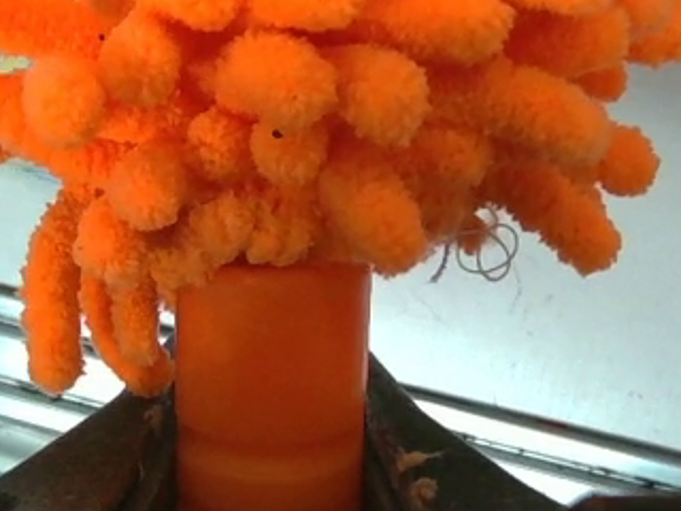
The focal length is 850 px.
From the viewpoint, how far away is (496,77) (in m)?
0.10

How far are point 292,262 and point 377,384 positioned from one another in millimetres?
37

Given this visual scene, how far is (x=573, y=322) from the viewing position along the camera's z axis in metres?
0.38

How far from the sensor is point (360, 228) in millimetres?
92

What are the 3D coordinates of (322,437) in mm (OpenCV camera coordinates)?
(-2, 23, 106)

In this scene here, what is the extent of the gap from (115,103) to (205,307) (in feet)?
0.09

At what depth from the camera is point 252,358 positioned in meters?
0.10

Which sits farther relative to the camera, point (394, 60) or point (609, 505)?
point (394, 60)

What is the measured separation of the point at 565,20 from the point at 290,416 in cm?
5.6

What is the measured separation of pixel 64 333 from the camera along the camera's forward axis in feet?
0.33

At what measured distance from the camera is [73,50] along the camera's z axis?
9.1 centimetres

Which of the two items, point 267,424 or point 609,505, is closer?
point 609,505

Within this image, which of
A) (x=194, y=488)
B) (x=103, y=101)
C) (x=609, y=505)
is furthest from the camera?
(x=194, y=488)

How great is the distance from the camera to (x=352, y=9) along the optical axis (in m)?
0.09

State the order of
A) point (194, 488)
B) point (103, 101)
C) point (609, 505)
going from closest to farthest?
point (609, 505) < point (103, 101) < point (194, 488)

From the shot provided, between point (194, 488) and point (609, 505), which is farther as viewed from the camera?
point (194, 488)

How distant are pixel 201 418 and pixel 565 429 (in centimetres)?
31.1

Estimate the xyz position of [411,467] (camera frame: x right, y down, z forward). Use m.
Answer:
(0.008, 0.023, 0.094)

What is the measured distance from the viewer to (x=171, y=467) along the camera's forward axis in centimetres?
10.8

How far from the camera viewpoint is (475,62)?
9.2 cm

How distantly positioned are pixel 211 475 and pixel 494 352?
0.29 meters

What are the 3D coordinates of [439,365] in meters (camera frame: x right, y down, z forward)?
(0.044, 0.050, 0.387)
